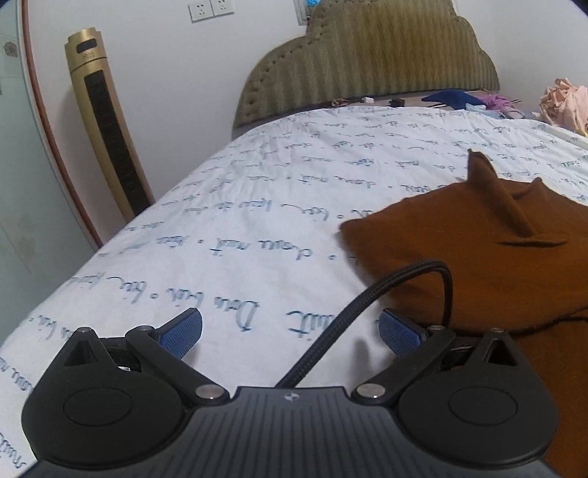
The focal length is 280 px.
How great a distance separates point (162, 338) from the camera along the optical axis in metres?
0.097

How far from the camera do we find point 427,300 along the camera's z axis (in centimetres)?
14.8

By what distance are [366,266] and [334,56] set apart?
115.1 cm

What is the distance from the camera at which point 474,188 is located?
26.4cm

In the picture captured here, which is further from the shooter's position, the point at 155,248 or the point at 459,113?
the point at 459,113

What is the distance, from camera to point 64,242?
72.3cm

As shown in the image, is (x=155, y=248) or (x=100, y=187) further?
(x=100, y=187)

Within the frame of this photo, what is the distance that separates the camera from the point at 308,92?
3.371 ft

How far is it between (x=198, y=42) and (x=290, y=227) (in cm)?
99.6

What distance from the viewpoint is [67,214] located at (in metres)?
0.789

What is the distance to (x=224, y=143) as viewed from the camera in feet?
3.456

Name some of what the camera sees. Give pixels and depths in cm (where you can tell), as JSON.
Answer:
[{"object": "gold tower fan", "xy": [107, 121], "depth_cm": 62.9}, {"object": "brown knit garment", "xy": [478, 257], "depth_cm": 18.3}, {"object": "olive padded headboard", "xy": [368, 63], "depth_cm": 104.7}, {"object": "black cable", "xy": [368, 298]}]

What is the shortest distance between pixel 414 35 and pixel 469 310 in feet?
5.147

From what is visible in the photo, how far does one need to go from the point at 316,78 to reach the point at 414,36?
0.692m

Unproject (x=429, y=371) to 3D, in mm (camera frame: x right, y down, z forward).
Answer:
(43, 39, 71)

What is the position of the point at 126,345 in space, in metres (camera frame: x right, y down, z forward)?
(-0.059, 0.036, 0.082)

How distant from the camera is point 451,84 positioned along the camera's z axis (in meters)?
1.283

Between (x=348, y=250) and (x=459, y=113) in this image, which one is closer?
(x=348, y=250)
